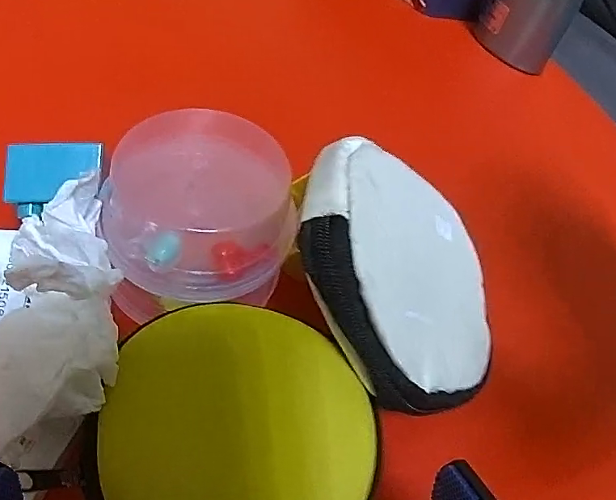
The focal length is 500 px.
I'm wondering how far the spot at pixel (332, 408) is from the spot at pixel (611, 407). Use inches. 5.8
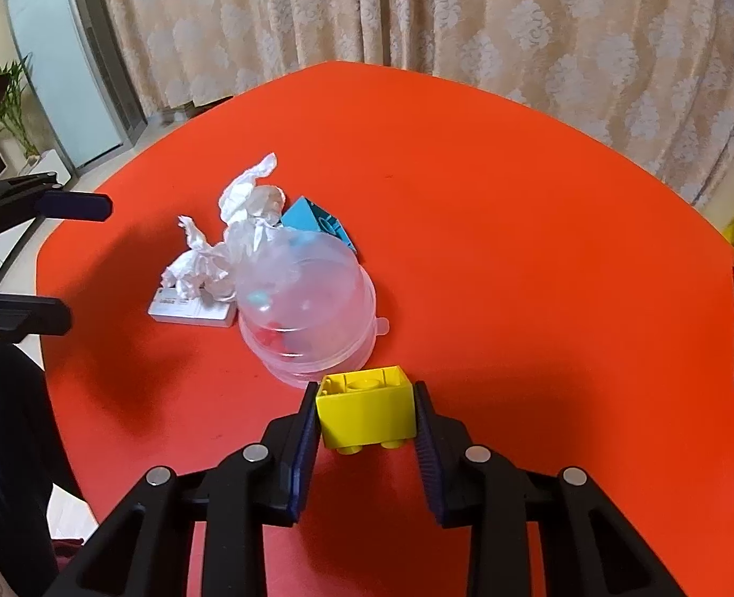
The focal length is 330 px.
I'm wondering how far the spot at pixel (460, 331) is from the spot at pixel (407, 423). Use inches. 2.7
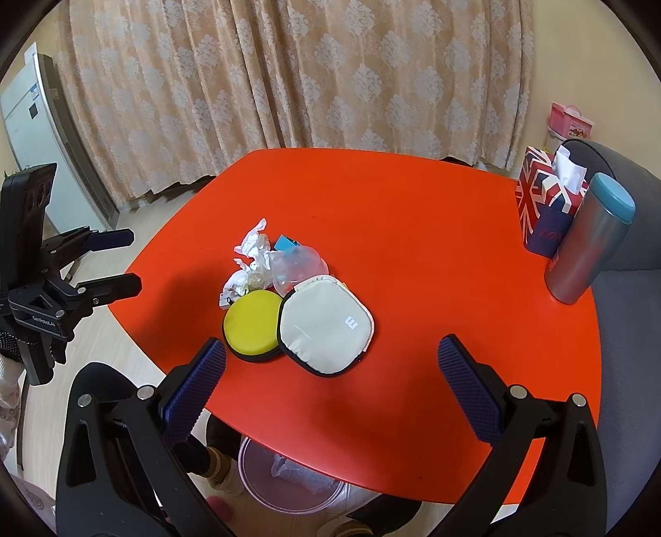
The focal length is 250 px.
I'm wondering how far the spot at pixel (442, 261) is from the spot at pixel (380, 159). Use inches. 11.1
